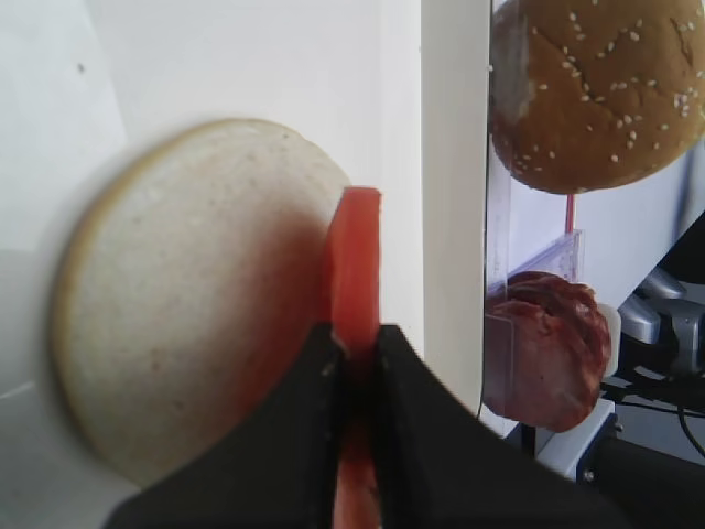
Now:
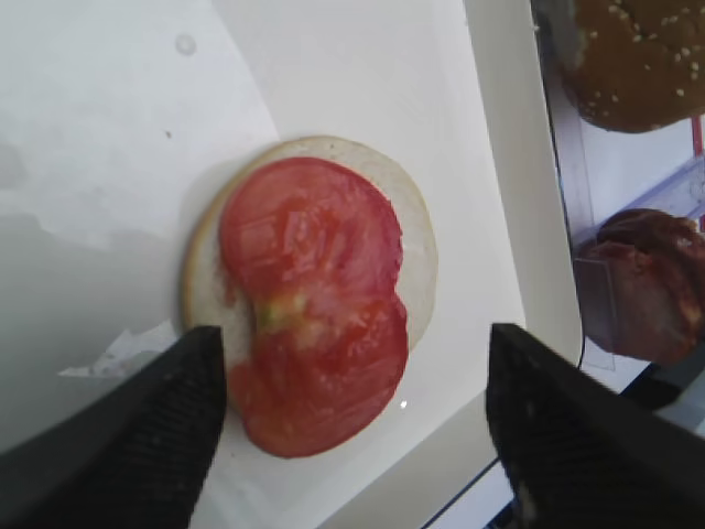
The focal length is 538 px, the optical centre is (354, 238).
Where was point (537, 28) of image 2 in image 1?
[491, 68]
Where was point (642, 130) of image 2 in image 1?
[564, 192]
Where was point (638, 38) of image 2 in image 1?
[586, 98]
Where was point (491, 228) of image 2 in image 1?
[410, 270]
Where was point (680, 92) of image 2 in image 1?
[614, 158]
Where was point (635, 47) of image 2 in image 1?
[581, 107]
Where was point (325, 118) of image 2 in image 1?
[272, 105]
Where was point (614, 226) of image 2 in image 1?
[518, 285]
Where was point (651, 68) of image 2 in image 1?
[593, 131]
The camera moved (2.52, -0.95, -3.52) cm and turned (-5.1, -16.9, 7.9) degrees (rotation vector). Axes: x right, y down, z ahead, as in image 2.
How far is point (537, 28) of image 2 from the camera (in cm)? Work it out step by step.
In image 1: (491, 68)
Lens distortion: small
Without the rotation = (491, 68) rotated by (5.1, 16.9, -7.9) degrees = (654, -45)
Disparity in x = 654 − 537 = 117 px
Pixels from centre = 654 − 354 = 300 px
Depth = (focal length × move right − pixels from centre × move ahead) / disparity = (538 × 2.52 − 300 × (-3.52)) / 117 = (1355.76 − (-1056)) / 117 = 2411.76 / 117 = 20.6 cm
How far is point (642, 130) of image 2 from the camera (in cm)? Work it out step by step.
In image 1: (564, 192)
Lens distortion: small
Without the rotation = (564, 192) rotated by (5.1, 16.9, -7.9) degrees = (768, 83)
Disparity in x = 768 − 642 = 126 px
Pixels from centre = 768 − 354 = 414 px
Depth = (focal length × move right − pixels from centre × move ahead) / disparity = (538 × 2.52 − 414 × (-3.52)) / 126 = (1355.76 − (-1457.28)) / 126 = 2813.04 / 126 = 22.3 cm
